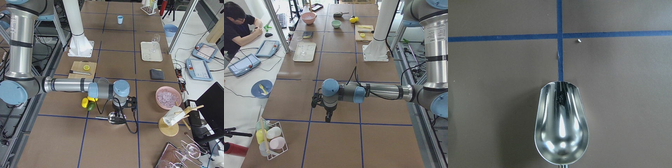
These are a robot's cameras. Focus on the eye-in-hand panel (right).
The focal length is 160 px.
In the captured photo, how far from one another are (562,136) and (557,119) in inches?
1.28

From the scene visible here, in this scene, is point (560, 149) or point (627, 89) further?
point (627, 89)

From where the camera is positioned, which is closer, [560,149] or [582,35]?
[560,149]

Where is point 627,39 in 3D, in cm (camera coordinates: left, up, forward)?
(-13.2, 8.7, 31.7)

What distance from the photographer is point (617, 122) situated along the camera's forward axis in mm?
326

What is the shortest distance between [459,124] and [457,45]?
0.159 m

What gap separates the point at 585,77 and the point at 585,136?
0.111m

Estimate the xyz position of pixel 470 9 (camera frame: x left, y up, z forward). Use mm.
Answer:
(177, 146, 318)

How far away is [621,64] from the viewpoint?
320 millimetres

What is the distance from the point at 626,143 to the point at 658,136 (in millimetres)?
68

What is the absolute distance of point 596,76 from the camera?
321 mm

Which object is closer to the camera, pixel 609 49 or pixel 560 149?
pixel 560 149

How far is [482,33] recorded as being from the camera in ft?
1.049

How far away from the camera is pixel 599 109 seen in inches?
12.80

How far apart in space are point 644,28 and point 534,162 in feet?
1.141

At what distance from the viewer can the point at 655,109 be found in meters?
0.324

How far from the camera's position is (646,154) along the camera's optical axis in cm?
32.8

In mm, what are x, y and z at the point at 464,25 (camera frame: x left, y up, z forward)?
(190, 115, 319)

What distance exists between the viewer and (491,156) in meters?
0.331

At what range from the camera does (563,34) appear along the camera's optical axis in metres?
0.318

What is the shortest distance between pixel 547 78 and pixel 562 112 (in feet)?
0.244
